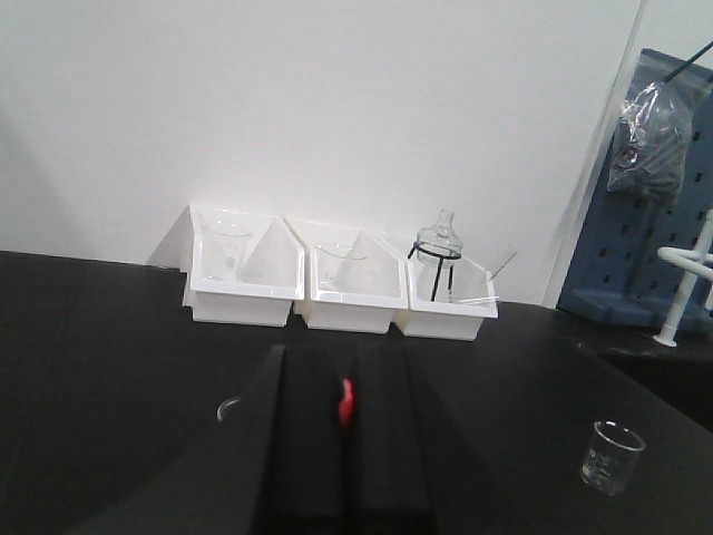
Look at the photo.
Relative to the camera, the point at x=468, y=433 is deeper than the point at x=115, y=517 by 55.8 centimeters.
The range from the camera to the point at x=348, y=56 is 90.0 centimeters.
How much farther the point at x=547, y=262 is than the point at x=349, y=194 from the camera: 18.4 centimeters.
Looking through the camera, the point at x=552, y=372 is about 84.0 centimeters away.
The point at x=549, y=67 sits 102.0 centimeters from the camera.
